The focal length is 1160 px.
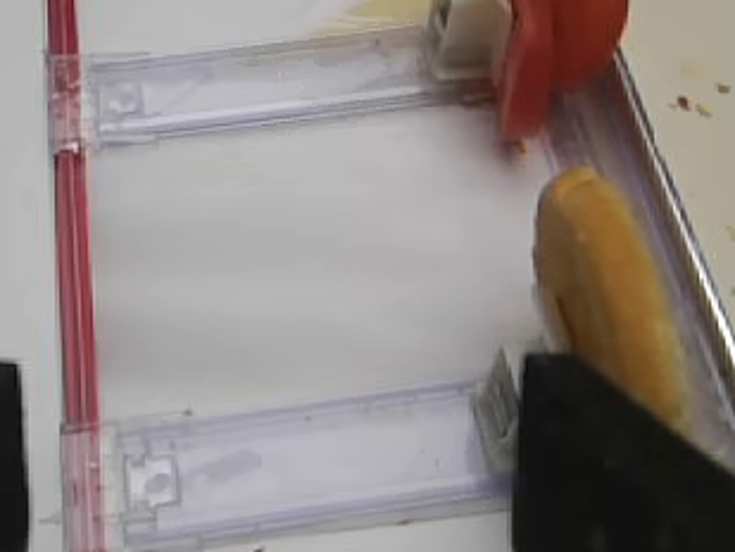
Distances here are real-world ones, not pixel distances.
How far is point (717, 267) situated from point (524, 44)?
0.089 m

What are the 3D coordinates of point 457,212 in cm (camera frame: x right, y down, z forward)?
(2.8, -2.0, 36.6)

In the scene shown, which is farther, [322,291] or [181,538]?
[322,291]

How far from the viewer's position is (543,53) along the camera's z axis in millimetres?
337

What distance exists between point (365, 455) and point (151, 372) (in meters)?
0.065

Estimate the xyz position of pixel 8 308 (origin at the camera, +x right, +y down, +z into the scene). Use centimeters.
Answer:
(-10.6, 1.0, 34.0)

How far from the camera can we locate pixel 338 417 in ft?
1.095

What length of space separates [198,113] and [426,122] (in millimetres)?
75

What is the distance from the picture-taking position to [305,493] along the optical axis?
0.323 m

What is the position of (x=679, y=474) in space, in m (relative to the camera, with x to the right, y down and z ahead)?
(0.024, 0.015, 0.096)

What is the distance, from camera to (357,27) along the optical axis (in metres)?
0.396

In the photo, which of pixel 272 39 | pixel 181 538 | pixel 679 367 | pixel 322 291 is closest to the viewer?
pixel 679 367

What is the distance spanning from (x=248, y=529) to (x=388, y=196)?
0.112 metres

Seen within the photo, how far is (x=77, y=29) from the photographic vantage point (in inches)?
15.26

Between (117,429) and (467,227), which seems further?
(467,227)

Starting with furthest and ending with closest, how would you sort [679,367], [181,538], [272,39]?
[272,39], [181,538], [679,367]

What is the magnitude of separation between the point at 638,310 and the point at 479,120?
0.132 m

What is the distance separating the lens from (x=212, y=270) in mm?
351

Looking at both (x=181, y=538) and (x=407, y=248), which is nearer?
(x=181, y=538)

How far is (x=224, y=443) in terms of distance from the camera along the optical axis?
0.327 metres

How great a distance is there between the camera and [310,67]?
0.387 meters

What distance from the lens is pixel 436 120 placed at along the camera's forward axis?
0.381 m

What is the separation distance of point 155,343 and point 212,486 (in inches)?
1.79
